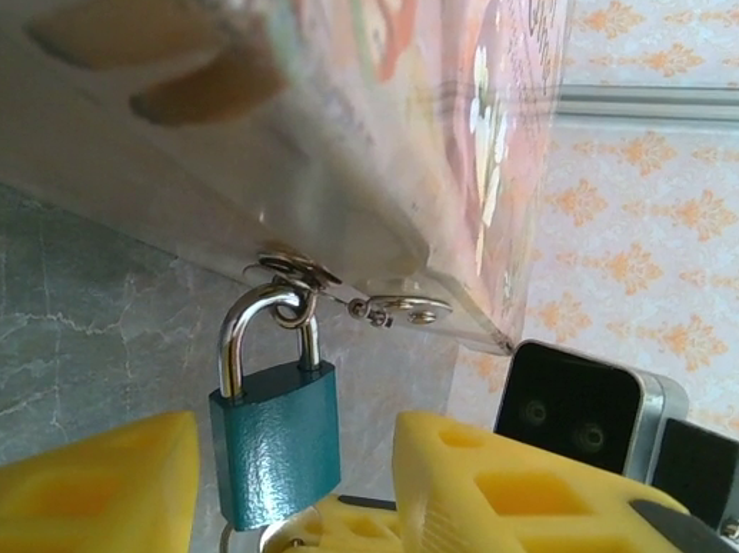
fingertip-to-tiny teal padlock @ <275, 423> lateral offset:
Left 4mm
viewer distance to the tiny teal padlock @ <275, 423>:
96mm
